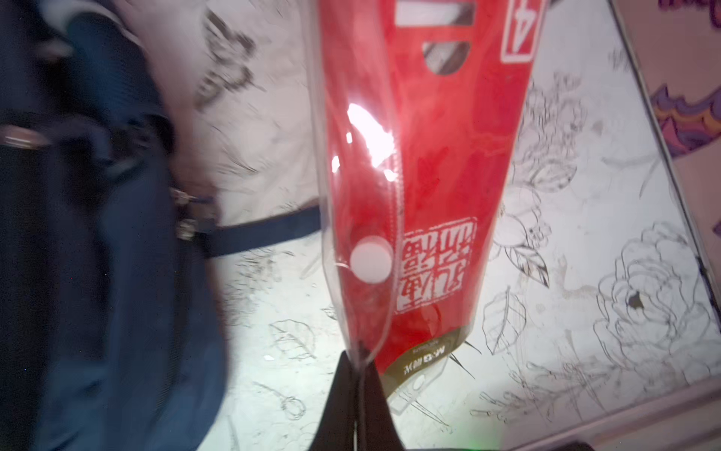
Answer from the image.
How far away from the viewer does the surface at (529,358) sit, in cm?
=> Approx. 23.4 centimetres.
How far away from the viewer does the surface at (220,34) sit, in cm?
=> Approx. 24.2 centimetres.
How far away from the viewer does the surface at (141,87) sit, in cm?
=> Approx. 18.6 centimetres.
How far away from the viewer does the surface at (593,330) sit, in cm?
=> Approx. 23.4 centimetres.
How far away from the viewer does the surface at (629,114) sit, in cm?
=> Approx. 23.8 centimetres.
